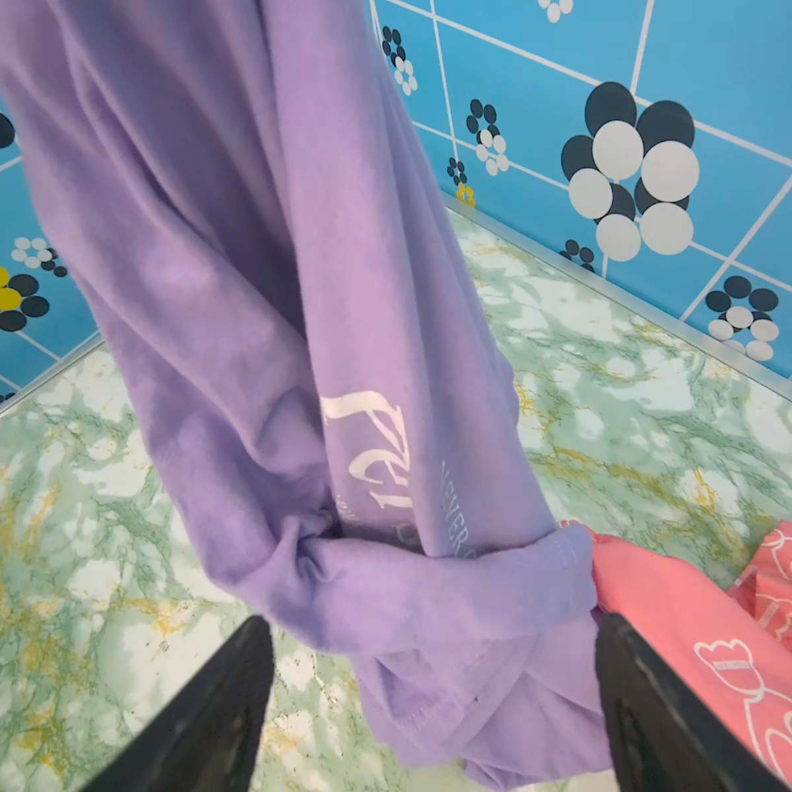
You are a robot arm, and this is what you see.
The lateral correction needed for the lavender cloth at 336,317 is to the left.
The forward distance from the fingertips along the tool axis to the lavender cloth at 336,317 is 6 centimetres.
